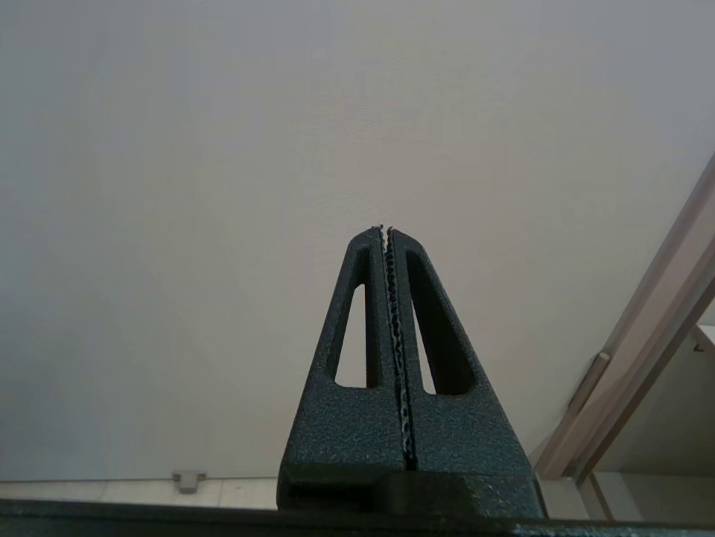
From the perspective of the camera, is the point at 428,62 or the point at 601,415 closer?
the point at 428,62

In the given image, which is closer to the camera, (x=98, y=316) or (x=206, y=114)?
(x=206, y=114)

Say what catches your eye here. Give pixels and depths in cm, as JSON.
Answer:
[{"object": "door", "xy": [156, 187], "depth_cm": 48.3}]

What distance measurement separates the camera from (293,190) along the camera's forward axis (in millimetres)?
494

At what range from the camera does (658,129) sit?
1.555 ft

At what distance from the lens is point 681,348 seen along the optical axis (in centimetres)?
61.2

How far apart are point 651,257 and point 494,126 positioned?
263mm

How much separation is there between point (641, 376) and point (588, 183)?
0.314 m

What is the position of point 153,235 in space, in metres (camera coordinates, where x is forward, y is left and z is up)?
(0.516, 0.224, 0.036)

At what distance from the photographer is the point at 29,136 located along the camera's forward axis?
445 mm

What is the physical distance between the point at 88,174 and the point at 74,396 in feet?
1.182

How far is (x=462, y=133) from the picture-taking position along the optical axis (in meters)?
0.467

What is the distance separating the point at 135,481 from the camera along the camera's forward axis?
79.3cm

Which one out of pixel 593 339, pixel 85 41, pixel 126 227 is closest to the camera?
pixel 85 41

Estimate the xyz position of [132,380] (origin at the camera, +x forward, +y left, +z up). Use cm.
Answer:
(64.8, 31.1, -15.5)

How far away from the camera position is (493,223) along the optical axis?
529 millimetres

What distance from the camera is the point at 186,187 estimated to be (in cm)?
48.5

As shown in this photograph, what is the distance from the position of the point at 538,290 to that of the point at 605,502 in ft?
1.399
